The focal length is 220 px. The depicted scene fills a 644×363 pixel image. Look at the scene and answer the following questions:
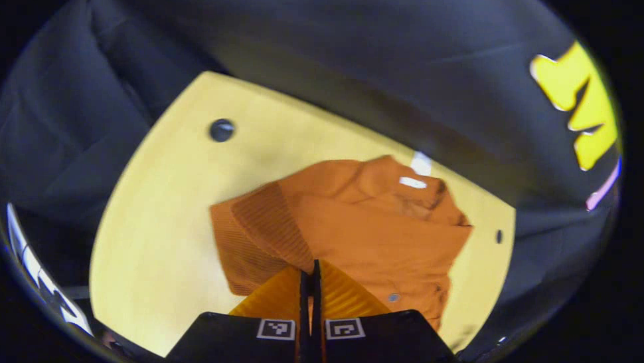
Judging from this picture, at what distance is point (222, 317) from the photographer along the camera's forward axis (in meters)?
0.063

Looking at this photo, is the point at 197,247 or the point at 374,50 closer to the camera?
the point at 374,50

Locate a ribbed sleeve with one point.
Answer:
(261,230)

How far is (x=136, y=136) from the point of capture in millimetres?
431

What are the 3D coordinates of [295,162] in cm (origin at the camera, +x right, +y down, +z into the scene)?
(-4.6, -3.8, 37.0)

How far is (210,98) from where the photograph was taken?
1.192 ft

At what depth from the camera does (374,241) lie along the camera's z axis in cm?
31.9

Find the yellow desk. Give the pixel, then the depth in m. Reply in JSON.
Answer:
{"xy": [168, 210], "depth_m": 0.285}

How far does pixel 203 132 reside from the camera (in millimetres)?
341

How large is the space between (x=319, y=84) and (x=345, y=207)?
0.227 m

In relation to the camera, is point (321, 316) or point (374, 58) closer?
point (321, 316)

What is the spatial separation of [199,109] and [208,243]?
0.290 m

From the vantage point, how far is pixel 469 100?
0.697ft

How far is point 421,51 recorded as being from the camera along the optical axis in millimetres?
174

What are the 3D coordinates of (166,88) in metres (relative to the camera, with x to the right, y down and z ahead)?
(-0.393, -0.264, 0.382)

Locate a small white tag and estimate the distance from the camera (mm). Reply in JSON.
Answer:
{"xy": [412, 181], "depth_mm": 365}

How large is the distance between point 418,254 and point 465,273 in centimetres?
20.4

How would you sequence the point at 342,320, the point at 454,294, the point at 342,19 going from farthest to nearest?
the point at 454,294, the point at 342,19, the point at 342,320

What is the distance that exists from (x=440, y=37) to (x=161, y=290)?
55.6 cm

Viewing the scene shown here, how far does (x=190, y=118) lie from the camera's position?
13.43 inches

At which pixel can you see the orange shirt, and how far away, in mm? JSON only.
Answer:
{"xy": [354, 223], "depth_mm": 322}
